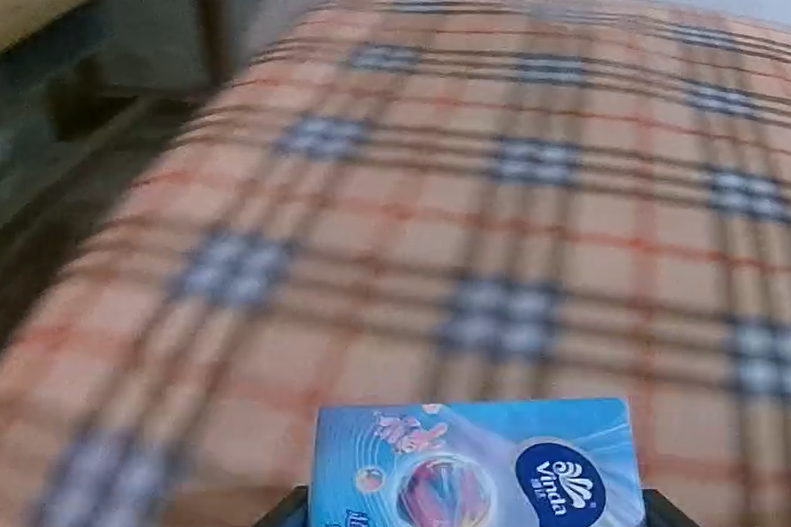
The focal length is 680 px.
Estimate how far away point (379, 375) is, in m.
0.210
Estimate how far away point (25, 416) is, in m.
0.185
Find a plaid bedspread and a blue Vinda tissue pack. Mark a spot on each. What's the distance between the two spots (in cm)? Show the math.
Plaid bedspread: pixel (774, 238), depth ~ 26.7 cm
Blue Vinda tissue pack: pixel (497, 520), depth ~ 12.3 cm
Difference across the image ~ 14.6 cm
Depth difference = 26.7 - 12.3 = 14.4 cm
Total distance = sqrt(difference across the image**2 + depth difference**2) = sqrt(14.6**2 + 14.4**2) = 20.5 cm
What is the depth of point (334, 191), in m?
0.274
